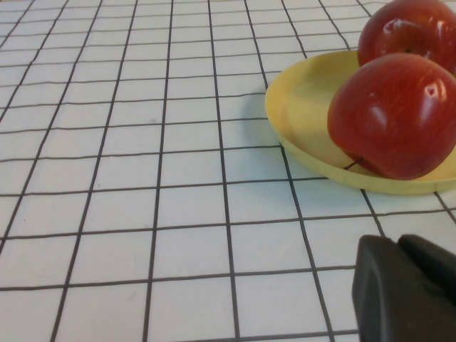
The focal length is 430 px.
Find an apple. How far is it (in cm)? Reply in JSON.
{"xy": [392, 114], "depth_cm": 24.7}
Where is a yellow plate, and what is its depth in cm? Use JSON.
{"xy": [300, 95], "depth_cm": 37.5}
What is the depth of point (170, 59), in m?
0.440
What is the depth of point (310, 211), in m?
0.279
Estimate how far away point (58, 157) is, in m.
0.330
